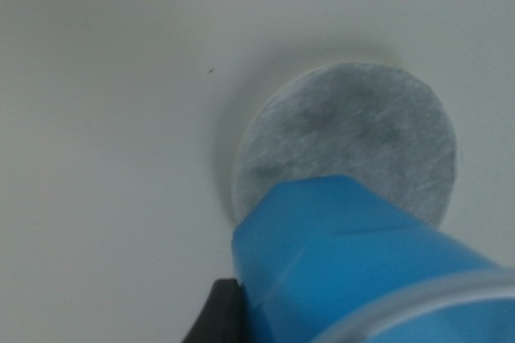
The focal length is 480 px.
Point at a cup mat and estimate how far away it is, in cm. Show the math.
Location: (349, 134)
Opposite edges: (242, 141), (456, 145)
Size in pixels = √((456 − 242)² + (145 − 141)²) = 214 px
Physical size ≈ 8.5 cm
Distance from the camera = focal length × physical size / size in pixels = 480 × 8.5 / 214 = 19.1 cm
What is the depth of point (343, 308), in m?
0.142
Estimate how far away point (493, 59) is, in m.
0.195
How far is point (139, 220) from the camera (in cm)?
18.9
